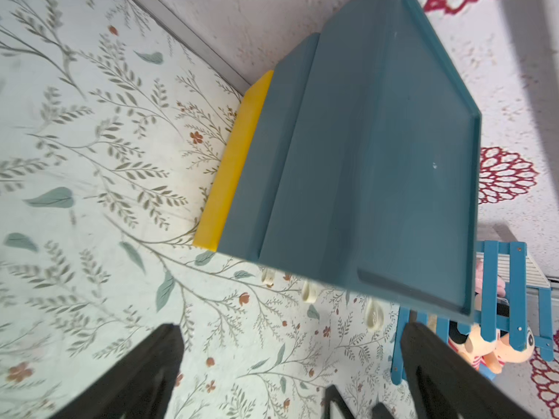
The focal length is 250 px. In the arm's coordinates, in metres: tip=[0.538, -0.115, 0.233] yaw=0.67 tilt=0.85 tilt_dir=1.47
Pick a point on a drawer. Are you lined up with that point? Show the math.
Drawer: pixel (363, 168)
Spot straight below the gripper: (170, 264)
Error right in the image: about 0.051 m
Error up in the image: about 0.069 m
Image right, in the arm's axes = (cos(yaw), sin(yaw)) = (cos(0.67), sin(0.67)) = (0.784, 0.621)
Image up, in the arm's axes = (-sin(yaw), cos(yaw)) = (-0.621, 0.784)
Move = error right * image right + error up * image up = 0.051 * (0.784, 0.621) + 0.069 * (-0.621, 0.784) = (-0.003, 0.086) m
New position = tip + move = (0.538, -0.115) + (-0.003, 0.086) = (0.535, -0.029) m
Length of the move = sqrt((-0.003)^2 + 0.086^2) = 0.086 m
Lined up (within 0.02 m)? 0.086 >= 0.02, so no
